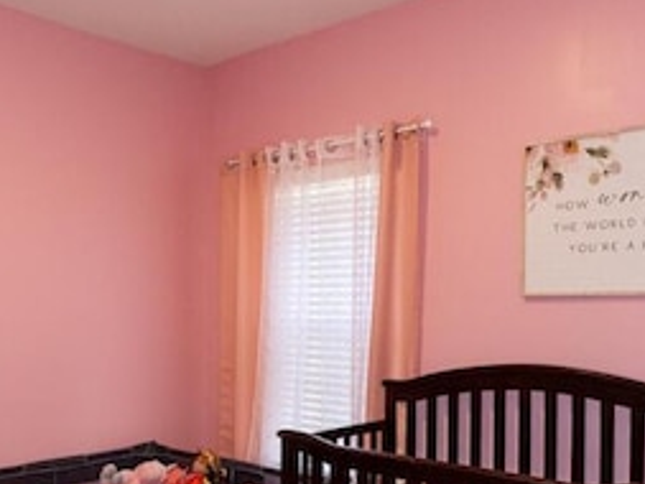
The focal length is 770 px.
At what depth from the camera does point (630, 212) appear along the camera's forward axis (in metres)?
2.59

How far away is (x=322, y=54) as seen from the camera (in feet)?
11.1

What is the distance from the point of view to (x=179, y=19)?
3209 mm

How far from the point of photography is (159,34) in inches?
133

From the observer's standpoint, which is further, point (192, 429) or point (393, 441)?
point (192, 429)

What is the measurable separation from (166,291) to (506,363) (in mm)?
1592

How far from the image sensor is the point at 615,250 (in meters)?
2.61

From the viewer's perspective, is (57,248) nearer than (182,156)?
Yes

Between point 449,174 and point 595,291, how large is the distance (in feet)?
2.24

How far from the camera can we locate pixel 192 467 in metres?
2.97

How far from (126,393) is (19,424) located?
55 cm

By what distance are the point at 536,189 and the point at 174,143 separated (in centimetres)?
169

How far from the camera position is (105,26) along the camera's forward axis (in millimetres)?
3246

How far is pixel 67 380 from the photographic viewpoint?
3.10 metres

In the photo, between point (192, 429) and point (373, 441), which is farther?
point (192, 429)

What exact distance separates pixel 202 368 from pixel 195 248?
586 mm

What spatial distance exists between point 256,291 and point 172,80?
1.08m

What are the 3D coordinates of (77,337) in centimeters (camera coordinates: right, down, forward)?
(-105, 41, 316)

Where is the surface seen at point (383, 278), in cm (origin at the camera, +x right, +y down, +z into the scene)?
(22, 16, 309)

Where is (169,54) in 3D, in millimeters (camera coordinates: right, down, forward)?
(-726, -854, 3638)

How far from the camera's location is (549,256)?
2.74m
